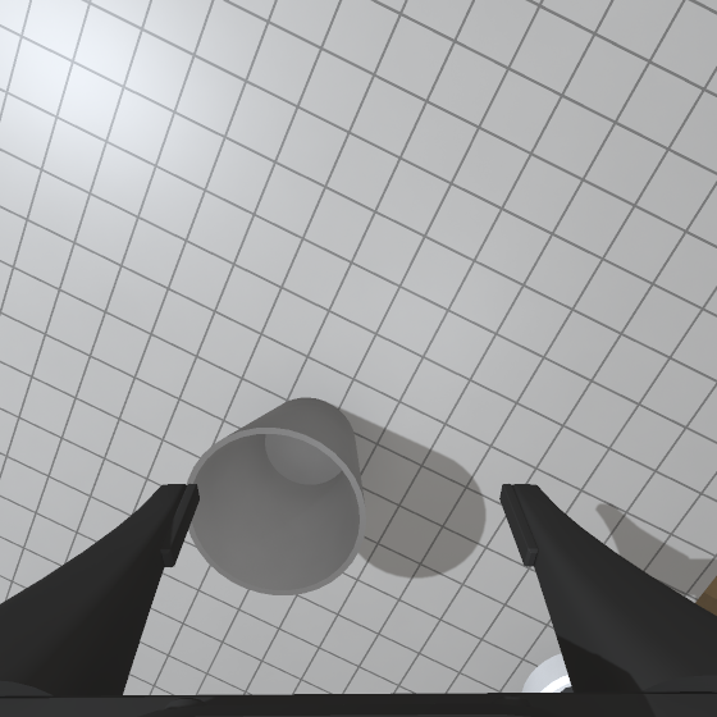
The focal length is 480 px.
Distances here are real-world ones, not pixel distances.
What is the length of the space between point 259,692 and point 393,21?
17.82 inches

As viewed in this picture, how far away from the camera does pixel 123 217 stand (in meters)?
0.294

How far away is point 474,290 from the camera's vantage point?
0.936 feet

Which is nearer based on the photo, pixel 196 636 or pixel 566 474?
pixel 566 474

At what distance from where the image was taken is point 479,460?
308mm

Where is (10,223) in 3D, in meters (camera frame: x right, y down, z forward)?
(-0.216, -0.084, 0.301)

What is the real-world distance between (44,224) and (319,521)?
0.247 metres

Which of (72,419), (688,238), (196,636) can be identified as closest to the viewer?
(688,238)

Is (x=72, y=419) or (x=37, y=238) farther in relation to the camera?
(x=72, y=419)

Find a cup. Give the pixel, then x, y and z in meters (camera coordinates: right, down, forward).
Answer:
(282, 499), at (-0.047, 0.088, 0.300)

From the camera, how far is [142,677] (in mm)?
370

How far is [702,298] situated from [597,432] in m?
0.096

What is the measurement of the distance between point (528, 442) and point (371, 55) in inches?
9.51

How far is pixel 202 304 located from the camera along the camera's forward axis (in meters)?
0.302

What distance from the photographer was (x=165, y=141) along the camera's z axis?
282mm

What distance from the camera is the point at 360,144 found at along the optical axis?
0.273m

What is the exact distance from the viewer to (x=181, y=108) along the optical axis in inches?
10.92

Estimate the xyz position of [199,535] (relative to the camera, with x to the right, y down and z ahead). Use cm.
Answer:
(-7.8, 8.7, 23.7)
